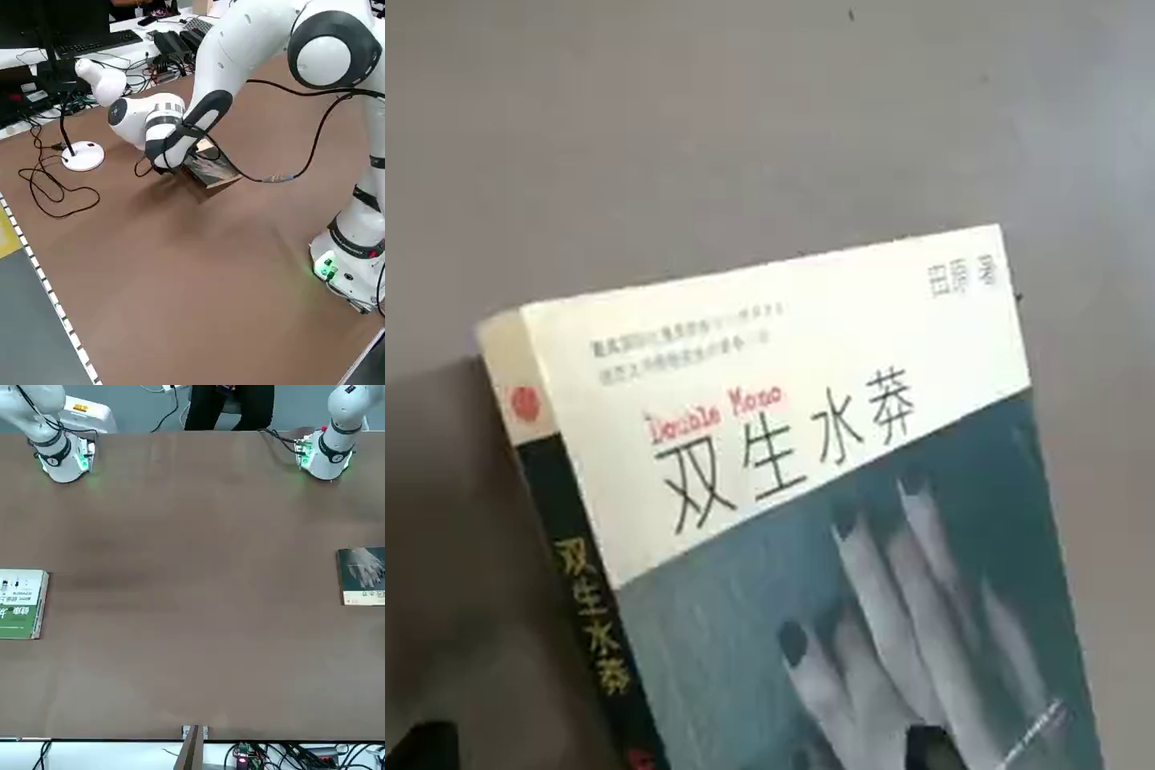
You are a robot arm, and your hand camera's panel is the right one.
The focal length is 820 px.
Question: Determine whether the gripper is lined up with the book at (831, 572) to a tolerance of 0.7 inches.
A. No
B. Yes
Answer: A

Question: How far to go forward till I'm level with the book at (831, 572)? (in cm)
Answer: 2.9 centimetres

